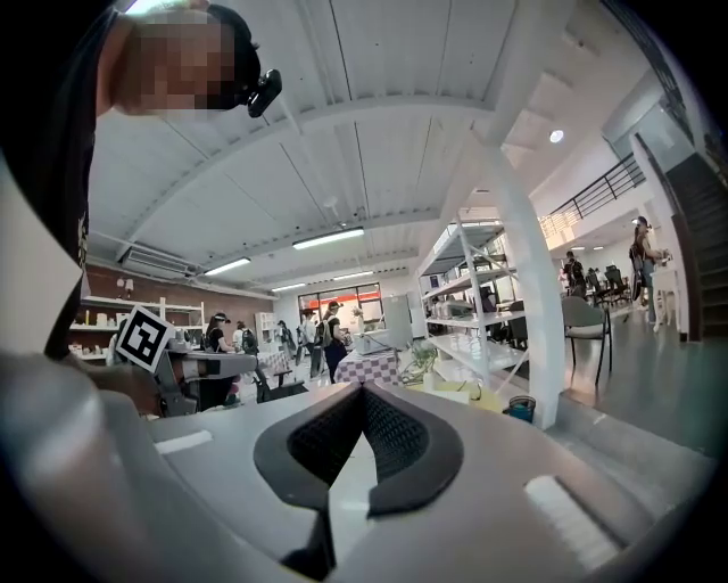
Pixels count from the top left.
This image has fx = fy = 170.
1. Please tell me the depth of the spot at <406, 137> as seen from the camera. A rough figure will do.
1.4 m.
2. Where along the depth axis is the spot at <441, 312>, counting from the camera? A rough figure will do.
2.4 m.
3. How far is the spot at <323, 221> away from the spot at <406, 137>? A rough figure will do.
1.8 m.
